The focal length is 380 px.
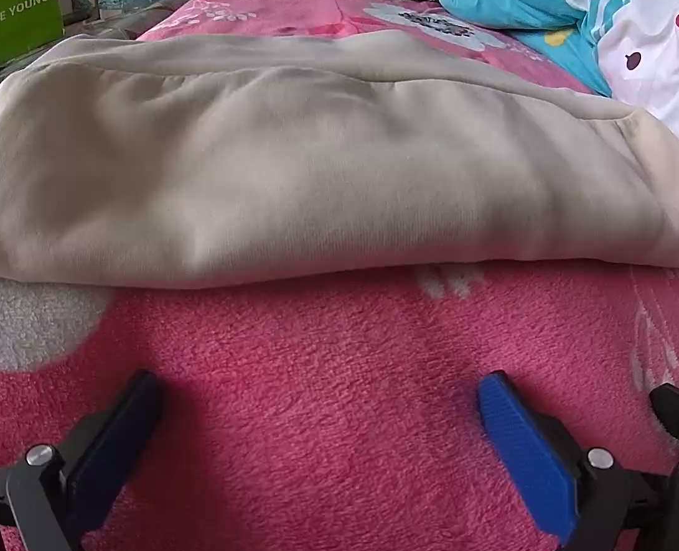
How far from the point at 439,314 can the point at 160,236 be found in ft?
0.326

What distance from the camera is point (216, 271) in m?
0.114

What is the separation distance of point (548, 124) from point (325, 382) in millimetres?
187

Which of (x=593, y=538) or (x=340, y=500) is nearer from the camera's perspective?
(x=593, y=538)

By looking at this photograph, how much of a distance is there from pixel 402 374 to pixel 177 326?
74 millimetres

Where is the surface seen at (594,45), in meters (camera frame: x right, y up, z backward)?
(0.510, 0.447, -0.540)

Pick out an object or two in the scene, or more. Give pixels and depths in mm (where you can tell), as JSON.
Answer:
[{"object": "pink floral fleece blanket", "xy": [327, 412], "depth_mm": 109}, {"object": "beige fleece garment", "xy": [290, 176]}]

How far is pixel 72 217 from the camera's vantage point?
0.109 meters

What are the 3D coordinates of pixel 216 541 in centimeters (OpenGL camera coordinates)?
(-3.1, -7.0, -8.0)

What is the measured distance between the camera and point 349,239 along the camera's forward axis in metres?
0.118

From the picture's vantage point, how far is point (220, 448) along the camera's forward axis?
0.319 ft

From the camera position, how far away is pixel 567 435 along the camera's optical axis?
80 millimetres

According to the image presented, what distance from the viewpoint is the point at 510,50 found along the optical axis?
2.177 feet

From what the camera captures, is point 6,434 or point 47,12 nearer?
point 6,434

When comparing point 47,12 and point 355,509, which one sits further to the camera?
point 47,12

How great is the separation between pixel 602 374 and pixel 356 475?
107 mm

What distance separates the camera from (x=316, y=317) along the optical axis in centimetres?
12.8

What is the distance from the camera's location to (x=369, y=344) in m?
0.124
